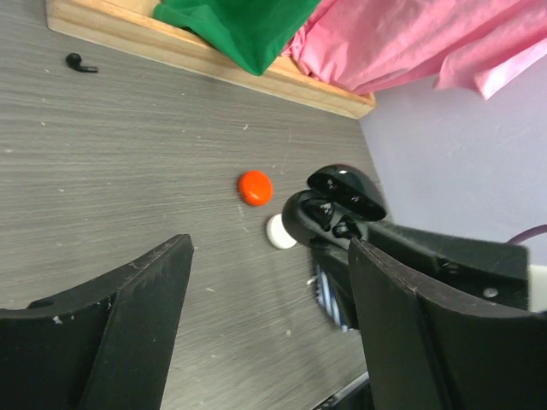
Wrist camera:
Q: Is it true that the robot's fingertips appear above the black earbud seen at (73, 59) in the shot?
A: No
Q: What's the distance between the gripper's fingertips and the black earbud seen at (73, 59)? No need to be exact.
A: Approximately 34 cm
